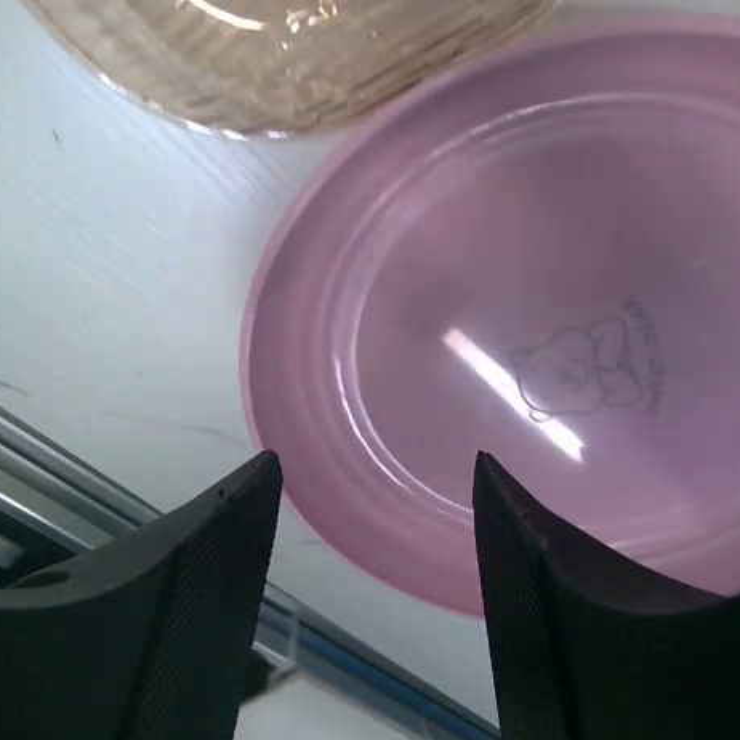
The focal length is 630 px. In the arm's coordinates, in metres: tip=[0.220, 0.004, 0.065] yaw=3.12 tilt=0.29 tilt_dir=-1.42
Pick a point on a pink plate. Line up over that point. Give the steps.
Pink plate: pixel (575, 241)
Where the gripper would land: (390, 338)
Error right in the image ≈ 0.052 m
Error up in the image ≈ 0.034 m
Image right, in the arm's axes = (cos(yaw), sin(yaw)) = (cos(3.12), sin(3.12)) = (-1.000, 0.022)
Image up, in the arm's axes = (-sin(yaw), cos(yaw)) = (-0.022, -1.000)
Move = error right × image right + error up × image up = 0.052 × (-1.000, 0.022) + 0.034 × (-0.022, -1.000) = (-0.053, -0.033) m
New position = tip + move = (0.220, 0.004) + (-0.053, -0.033) = (0.167, -0.029) m
Length of the move = √((-0.053)² + (-0.033)²) = 0.062 m
Lined up before moving (within 0.02 m)? 0.062 ≥ 0.02, so no
